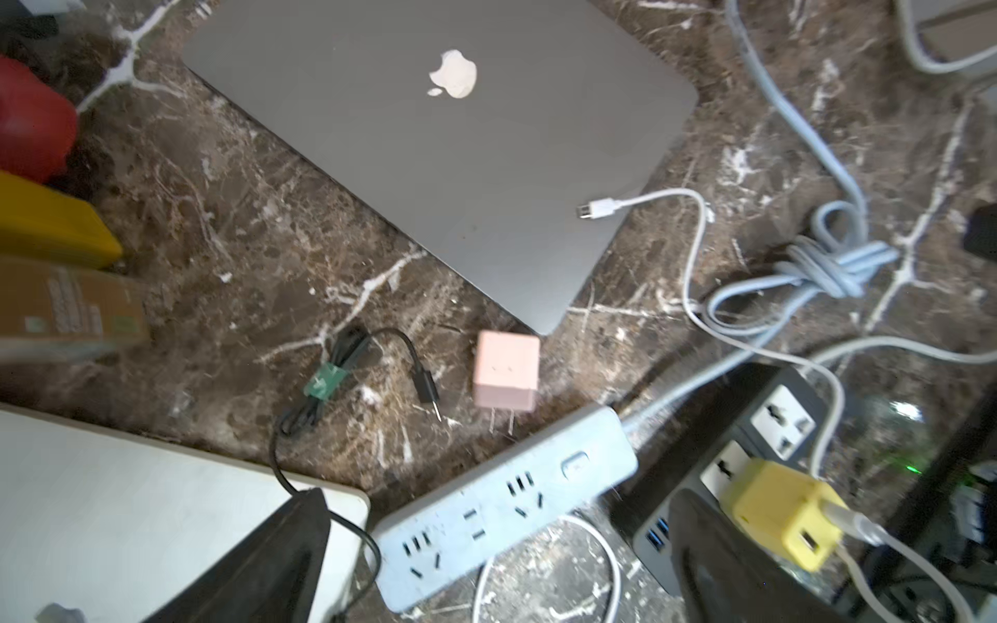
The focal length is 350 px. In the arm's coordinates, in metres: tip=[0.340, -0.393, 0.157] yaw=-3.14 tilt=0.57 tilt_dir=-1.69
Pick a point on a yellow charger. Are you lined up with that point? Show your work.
Yellow charger: pixel (770, 500)
Where the gripper would land: (477, 410)
Offset right in the picture ≈ 0.164 m
Offset up in the picture ≈ -0.040 m
Picture right, in the arm's axes = (cos(yaw), sin(yaw)) = (cos(-3.14), sin(-3.14)) = (-1.000, -0.002)
Picture up, in the arm's axes = (-sin(yaw), cos(yaw)) = (0.002, -1.000)
Move = offset right * picture right + offset up * picture up = 0.164 * (-1.000, -0.002) + (-0.040) * (0.002, -1.000) = (-0.164, 0.040) m
New position = tip + move = (0.340, -0.393) + (-0.164, 0.040) = (0.176, -0.353) m
Length of the move = sqrt((-0.164)^2 + 0.040^2) = 0.169 m
Lined up (within 0.02 m)? 0.169 >= 0.02, so no
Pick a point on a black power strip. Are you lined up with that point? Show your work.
Black power strip: pixel (701, 450)
Where the gripper would land: (477, 410)
Offset right in the picture ≈ 0.147 m
Offset up in the picture ≈ -0.023 m
Picture right, in the arm's axes = (cos(yaw), sin(yaw)) = (cos(-3.14), sin(-3.14)) = (-1.000, -0.002)
Picture up, in the arm's axes = (-sin(yaw), cos(yaw)) = (0.002, -1.000)
Move = offset right * picture right + offset up * picture up = 0.147 * (-1.000, -0.002) + (-0.023) * (0.002, -1.000) = (-0.147, 0.023) m
New position = tip + move = (0.340, -0.393) + (-0.147, 0.023) = (0.193, -0.370) m
Length of the move = sqrt((-0.147)^2 + 0.023^2) = 0.149 m
Lined up (within 0.02 m)? 0.149 >= 0.02, so no
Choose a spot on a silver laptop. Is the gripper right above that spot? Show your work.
Silver laptop: pixel (545, 115)
Where the gripper would land: (477, 410)
Offset right in the picture ≈ 0.048 m
Offset up in the picture ≈ 0.196 m
Picture right, in the arm's axes = (cos(yaw), sin(yaw)) = (cos(-3.14), sin(-3.14)) = (-1.000, -0.002)
Picture up, in the arm's axes = (-sin(yaw), cos(yaw)) = (0.002, -1.000)
Move = offset right * picture right + offset up * picture up = 0.048 * (-1.000, -0.002) + 0.196 * (0.002, -1.000) = (-0.048, -0.196) m
New position = tip + move = (0.340, -0.393) + (-0.048, -0.196) = (0.292, -0.589) m
Length of the move = sqrt((-0.048)^2 + (-0.196)^2) = 0.202 m
Lined up (within 0.02 m)? 0.202 >= 0.02, so no
